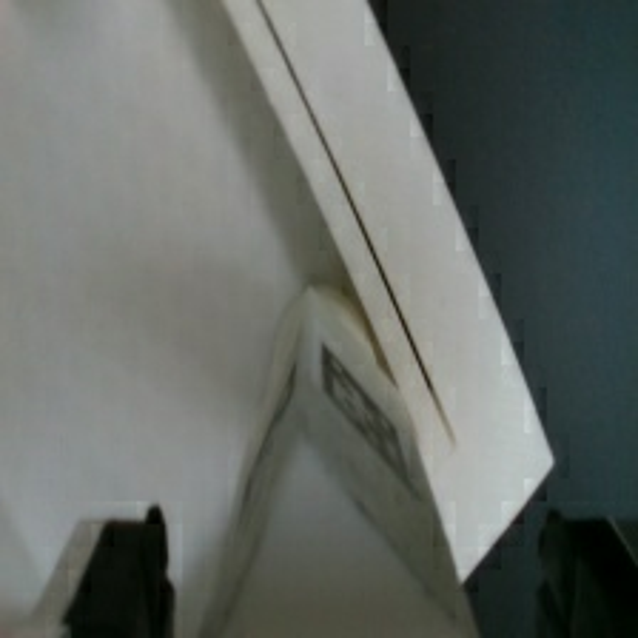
**Question:** How far apart, point to point, are the spot at pixel (403, 306) and the spot at pixel (394, 243) in cm? Roughly is fine.
**Answer:** approx. 1 cm

**Question:** How far back from the lens is the spot at pixel (494, 351) in cm? Roughly is fine.
**Answer:** approx. 12 cm

**Question:** How far into the scene is the spot at pixel (403, 306), counting from the camera in cm? Roughly is fine.
**Answer:** approx. 12 cm

**Question:** For this image, determine the depth of the spot at pixel (166, 81). Measure in cm. Roughly is fine.
**Answer:** approx. 14 cm

**Question:** What's the distance to the spot at pixel (437, 499) from the camera position in cm? Roughly is fine.
**Answer:** approx. 13 cm

**Question:** Which one's nearer, the spot at pixel (189, 220) or the spot at pixel (394, 243)?
**Answer:** the spot at pixel (394, 243)

